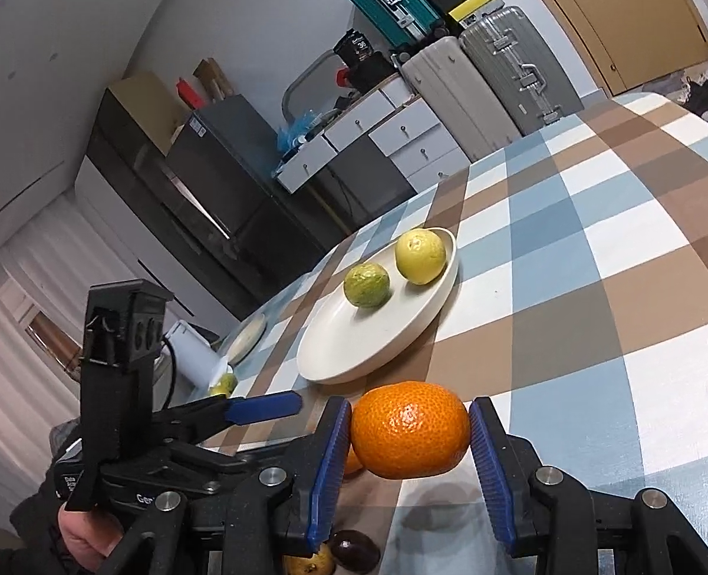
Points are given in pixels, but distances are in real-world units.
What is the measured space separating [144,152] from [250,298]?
154.9 cm

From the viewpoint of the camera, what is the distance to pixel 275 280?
8.988 feet

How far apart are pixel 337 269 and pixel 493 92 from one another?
1.397 metres

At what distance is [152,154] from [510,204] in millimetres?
2815

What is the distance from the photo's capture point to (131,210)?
9.154 ft

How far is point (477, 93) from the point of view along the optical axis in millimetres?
1457

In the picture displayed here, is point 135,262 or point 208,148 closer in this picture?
point 208,148

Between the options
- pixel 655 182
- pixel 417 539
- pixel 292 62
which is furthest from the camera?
pixel 292 62

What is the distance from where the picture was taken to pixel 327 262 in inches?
28.39

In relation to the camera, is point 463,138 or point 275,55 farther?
point 275,55

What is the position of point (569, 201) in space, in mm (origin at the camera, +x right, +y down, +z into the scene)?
(187, -81, 275)

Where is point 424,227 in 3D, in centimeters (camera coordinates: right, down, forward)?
(9.4, -8.3, 48.1)

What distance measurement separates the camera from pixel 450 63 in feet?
4.612

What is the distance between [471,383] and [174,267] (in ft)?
11.083

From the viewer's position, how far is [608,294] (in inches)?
6.84

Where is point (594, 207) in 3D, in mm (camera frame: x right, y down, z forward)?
(192, -71, 243)

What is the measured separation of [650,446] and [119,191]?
3.580 m

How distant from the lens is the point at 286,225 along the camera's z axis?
227.6 cm

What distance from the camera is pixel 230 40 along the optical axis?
2.067 m

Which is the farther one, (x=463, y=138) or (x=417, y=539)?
(x=463, y=138)

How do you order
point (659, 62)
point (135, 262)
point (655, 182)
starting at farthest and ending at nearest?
point (135, 262) > point (659, 62) > point (655, 182)

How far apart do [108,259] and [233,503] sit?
3971mm

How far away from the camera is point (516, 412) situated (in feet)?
0.544
